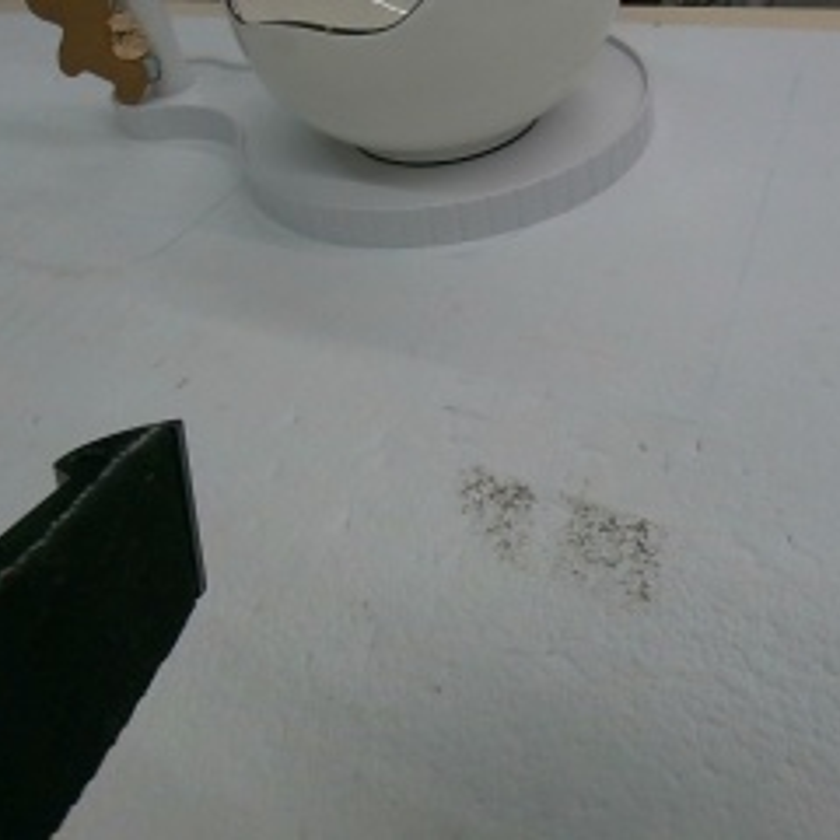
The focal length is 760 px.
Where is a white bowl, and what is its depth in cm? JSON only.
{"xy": [421, 78], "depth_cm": 22.5}
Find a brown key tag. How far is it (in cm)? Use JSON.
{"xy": [103, 43], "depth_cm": 32.9}
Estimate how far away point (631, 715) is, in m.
0.144
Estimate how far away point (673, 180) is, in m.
0.270
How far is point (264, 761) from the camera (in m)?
0.147
